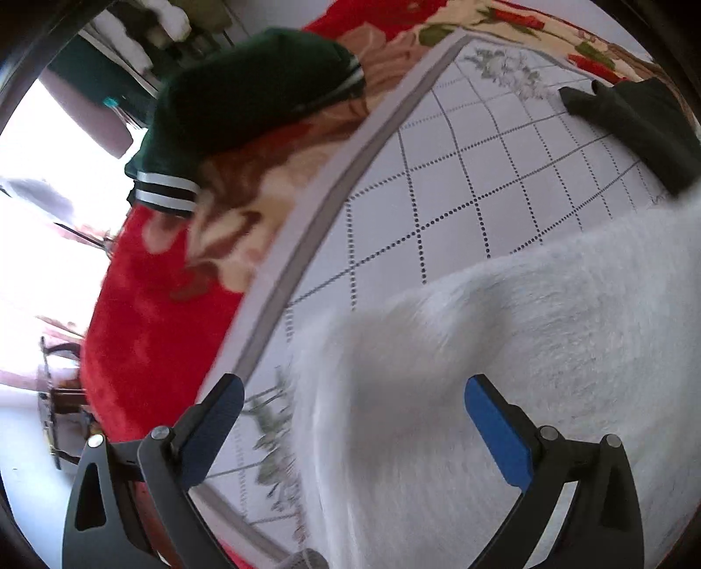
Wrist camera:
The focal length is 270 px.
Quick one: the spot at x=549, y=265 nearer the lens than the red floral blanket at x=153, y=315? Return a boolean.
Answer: True
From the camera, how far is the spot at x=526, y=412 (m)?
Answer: Roughly 0.151 m.
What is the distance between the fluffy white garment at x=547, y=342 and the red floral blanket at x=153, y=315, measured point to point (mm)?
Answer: Roughly 404 mm.
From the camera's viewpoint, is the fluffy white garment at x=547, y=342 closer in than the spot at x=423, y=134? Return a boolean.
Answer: True
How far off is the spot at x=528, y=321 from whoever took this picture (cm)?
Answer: Roughly 16.9 cm.
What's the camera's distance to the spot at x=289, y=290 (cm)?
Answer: Roughly 22.2 cm.
